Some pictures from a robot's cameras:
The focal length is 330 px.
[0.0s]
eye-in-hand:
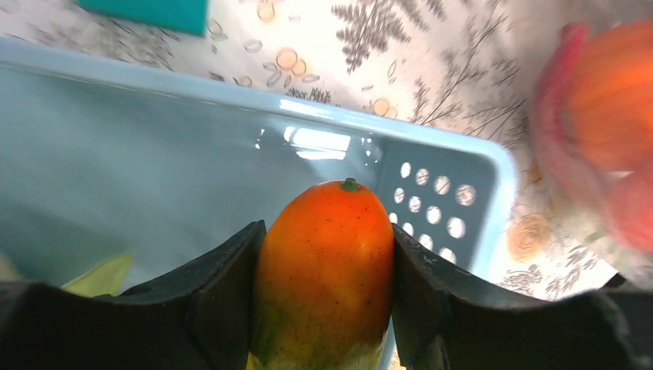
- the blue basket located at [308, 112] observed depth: 10 centimetres
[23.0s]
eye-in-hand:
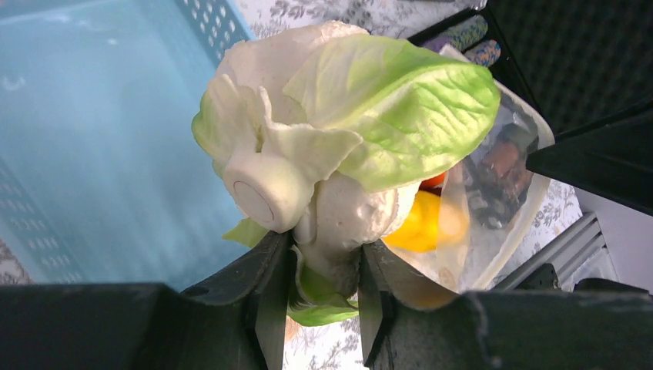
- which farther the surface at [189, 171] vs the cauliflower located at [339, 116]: the surface at [189, 171]
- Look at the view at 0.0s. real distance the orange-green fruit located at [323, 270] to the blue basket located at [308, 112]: 5 centimetres
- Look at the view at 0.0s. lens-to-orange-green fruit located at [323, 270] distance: 10 centimetres
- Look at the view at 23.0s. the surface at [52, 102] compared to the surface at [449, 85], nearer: the surface at [449, 85]
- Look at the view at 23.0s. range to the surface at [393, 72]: 10 centimetres
